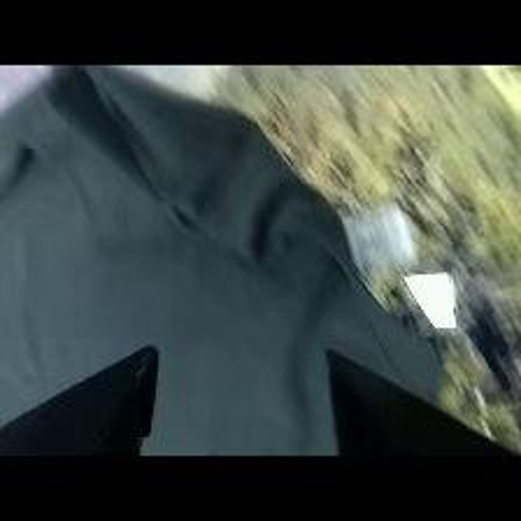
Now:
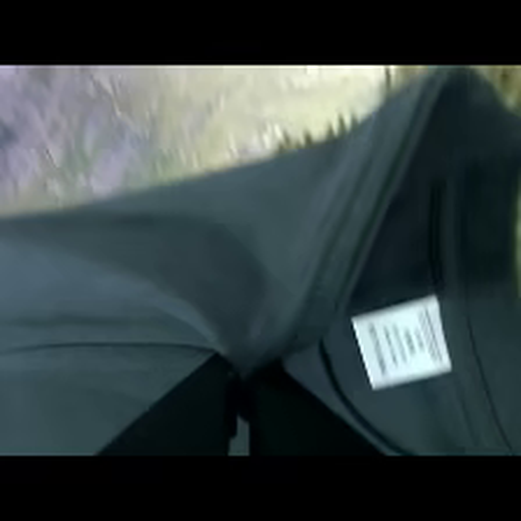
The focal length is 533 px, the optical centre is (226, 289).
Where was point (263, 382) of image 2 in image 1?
on the gripper
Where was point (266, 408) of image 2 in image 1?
on the gripper
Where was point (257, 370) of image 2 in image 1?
on the gripper
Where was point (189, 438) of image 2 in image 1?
on the gripper
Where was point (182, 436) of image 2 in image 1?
on the gripper
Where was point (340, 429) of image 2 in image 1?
on the gripper
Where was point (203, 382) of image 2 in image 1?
on the gripper
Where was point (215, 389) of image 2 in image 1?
on the gripper
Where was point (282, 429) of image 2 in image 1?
on the gripper
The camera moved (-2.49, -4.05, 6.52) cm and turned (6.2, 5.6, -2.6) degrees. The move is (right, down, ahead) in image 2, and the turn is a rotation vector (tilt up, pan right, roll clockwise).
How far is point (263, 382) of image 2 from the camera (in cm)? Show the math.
Match in image 1: it moves with the camera, so can't triangulate
Depth by eye ≈ 13.6 cm
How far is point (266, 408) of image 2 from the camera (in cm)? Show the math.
Match in image 1: it moves with the camera, so can't triangulate
Depth by eye ≈ 12.8 cm
